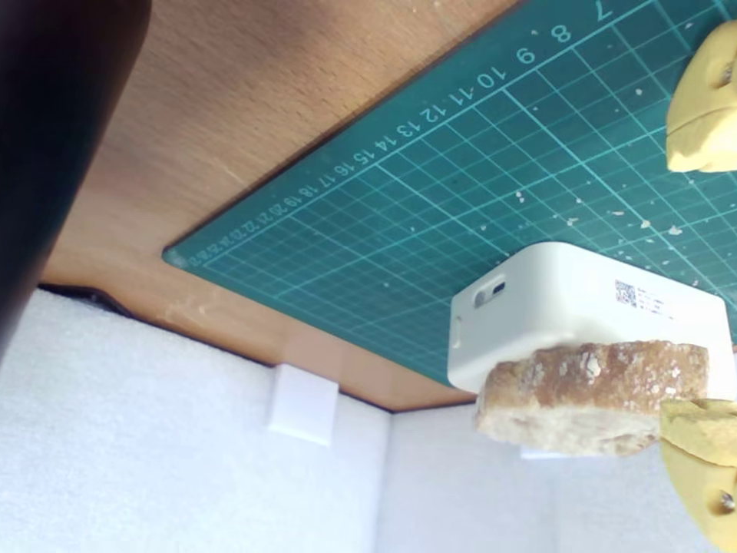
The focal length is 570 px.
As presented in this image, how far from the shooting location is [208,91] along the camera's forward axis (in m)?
0.247

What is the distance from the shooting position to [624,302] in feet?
1.007

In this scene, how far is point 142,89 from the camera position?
0.252 metres

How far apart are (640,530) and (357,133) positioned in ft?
1.213

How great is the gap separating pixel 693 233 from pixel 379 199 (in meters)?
0.157

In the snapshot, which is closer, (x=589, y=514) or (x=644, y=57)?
(x=644, y=57)

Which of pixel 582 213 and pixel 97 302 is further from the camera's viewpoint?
pixel 97 302

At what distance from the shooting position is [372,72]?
226 mm

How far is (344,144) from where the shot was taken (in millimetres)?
263

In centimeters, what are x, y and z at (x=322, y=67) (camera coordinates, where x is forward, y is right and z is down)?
(22.8, -1.8, -8.3)

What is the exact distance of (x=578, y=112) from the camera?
229 millimetres

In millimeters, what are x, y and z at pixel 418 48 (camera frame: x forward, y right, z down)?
(214, 18, -85)

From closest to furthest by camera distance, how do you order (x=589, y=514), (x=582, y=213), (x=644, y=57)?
(x=644, y=57), (x=582, y=213), (x=589, y=514)

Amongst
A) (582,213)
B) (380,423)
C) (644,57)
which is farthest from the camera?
(380,423)

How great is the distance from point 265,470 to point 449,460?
18.5 centimetres

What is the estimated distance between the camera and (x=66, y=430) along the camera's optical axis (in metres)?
0.427

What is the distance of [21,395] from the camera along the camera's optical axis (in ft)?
1.358

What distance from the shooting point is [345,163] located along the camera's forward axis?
276 millimetres

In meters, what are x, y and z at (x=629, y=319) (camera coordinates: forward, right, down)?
(0.303, 0.138, 0.023)

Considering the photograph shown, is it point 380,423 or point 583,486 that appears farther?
point 380,423

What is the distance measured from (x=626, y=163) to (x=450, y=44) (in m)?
0.098

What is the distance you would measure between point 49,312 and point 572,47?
1.359 feet

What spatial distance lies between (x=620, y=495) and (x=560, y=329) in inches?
9.30
